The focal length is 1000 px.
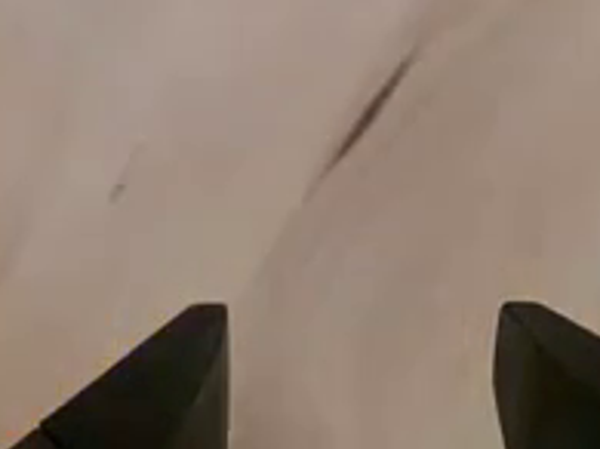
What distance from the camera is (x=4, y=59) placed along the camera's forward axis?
0.20 meters

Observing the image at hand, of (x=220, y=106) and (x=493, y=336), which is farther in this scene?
(x=220, y=106)

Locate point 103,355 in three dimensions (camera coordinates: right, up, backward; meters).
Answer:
(-0.043, -0.028, -0.215)

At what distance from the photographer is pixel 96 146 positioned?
0.20m

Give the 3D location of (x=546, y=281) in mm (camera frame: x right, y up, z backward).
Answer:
(50, -12, -208)

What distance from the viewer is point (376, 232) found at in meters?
0.21

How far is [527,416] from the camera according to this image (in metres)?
0.09

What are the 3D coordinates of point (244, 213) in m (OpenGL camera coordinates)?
(-0.012, 0.002, -0.207)

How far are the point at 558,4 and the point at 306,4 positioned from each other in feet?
0.16

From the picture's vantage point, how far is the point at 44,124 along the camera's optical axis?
0.20 meters

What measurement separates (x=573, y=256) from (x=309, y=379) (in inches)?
2.39

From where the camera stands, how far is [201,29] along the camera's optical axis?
0.20 metres

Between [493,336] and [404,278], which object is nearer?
[493,336]

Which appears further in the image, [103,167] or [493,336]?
[103,167]

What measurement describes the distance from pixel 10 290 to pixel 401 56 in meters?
0.10

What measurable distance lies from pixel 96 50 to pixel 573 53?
0.314 feet

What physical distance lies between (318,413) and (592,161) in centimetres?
7.8

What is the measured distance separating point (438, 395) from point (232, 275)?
0.166 feet

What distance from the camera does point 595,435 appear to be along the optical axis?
0.268 feet

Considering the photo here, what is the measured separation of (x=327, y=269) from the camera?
209 mm

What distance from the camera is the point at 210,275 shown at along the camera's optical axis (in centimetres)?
21.0
